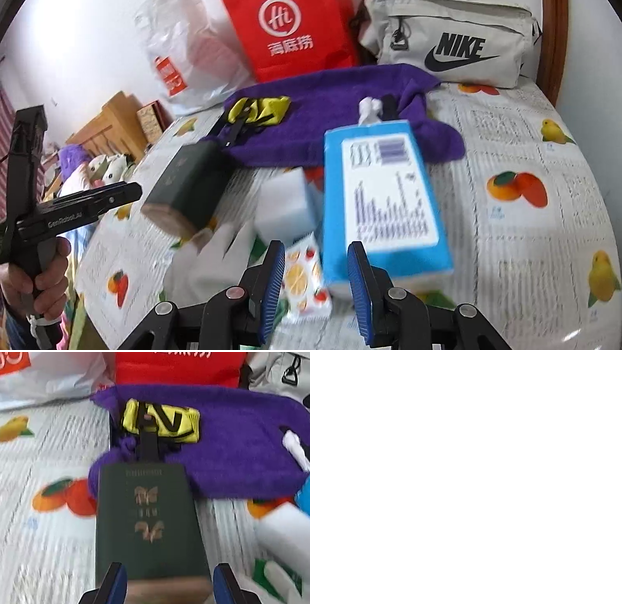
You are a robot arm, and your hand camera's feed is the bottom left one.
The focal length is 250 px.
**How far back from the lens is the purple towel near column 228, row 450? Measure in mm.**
About 338 millimetres from the camera.

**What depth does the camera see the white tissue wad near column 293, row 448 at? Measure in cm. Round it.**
Around 32 centimetres.

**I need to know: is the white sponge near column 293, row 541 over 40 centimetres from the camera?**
no

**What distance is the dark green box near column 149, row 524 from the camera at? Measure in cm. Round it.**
That's 18 centimetres.

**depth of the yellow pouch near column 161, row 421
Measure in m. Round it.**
Looks like 0.34 metres.

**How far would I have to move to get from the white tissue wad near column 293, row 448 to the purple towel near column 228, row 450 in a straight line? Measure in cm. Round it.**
Looks like 10 centimetres.

